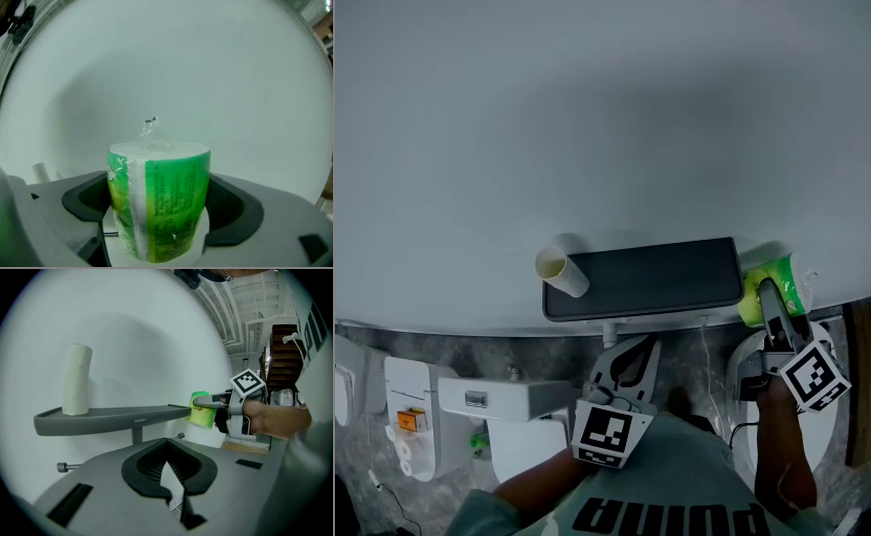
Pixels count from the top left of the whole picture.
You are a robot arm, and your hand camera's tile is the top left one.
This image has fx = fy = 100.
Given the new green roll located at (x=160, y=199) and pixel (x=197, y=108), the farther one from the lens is pixel (x=197, y=108).
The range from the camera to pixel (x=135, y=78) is 17.9 cm.
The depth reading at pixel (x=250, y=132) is 18.4 cm.
